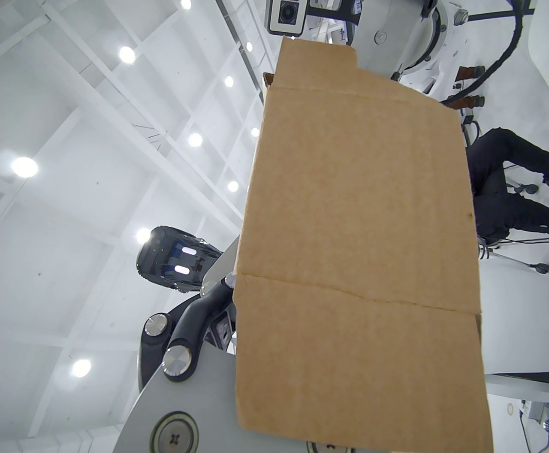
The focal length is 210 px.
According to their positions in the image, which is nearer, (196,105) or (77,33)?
(77,33)

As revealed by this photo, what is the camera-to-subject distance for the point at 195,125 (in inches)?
195.74

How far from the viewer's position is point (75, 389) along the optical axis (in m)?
3.754

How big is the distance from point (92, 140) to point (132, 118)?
2.708 ft

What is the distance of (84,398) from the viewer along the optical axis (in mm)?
3882

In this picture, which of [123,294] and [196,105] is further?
[196,105]

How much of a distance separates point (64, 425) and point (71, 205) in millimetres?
4404

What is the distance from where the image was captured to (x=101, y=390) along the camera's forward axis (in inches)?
162.68

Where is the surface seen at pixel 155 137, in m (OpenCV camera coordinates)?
(-2.252, -1.729, 4.335)

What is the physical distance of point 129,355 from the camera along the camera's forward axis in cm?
451.9

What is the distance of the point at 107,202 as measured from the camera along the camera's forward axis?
3.962m

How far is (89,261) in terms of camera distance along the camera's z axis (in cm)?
387.7

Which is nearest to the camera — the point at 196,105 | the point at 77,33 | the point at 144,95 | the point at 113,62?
the point at 77,33

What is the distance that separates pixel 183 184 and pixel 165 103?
1.789m

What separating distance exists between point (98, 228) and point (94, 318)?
1.789 meters

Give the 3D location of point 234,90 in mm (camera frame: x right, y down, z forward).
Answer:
(-754, -3641, 5760)

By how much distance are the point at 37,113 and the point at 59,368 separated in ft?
14.800

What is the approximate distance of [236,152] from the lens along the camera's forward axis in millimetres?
6113

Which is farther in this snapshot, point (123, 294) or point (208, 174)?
point (208, 174)

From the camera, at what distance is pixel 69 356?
3672mm

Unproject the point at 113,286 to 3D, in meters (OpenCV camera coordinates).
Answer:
(-3.010, 1.381, 4.136)

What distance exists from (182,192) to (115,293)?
8.190 ft

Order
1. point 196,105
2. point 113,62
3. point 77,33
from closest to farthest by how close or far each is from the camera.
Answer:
point 77,33 → point 113,62 → point 196,105
